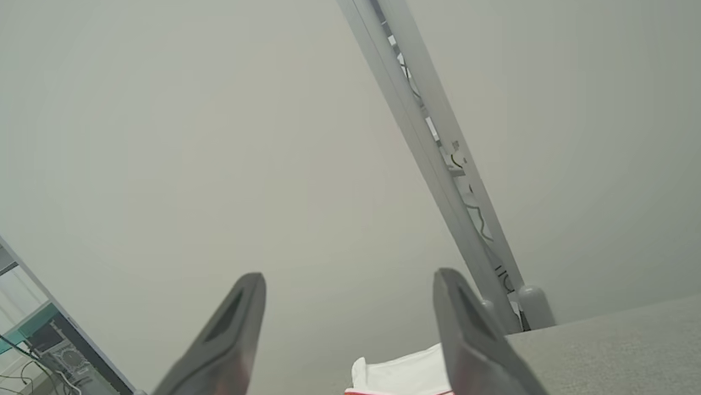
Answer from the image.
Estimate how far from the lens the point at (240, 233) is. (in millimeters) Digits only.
754
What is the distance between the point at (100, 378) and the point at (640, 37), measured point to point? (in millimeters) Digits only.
1658
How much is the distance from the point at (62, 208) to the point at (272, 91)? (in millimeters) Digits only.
559
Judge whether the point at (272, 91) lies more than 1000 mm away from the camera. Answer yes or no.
no
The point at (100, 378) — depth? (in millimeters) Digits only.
1355
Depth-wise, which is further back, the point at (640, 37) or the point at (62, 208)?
point at (62, 208)
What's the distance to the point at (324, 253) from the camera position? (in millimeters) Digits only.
722
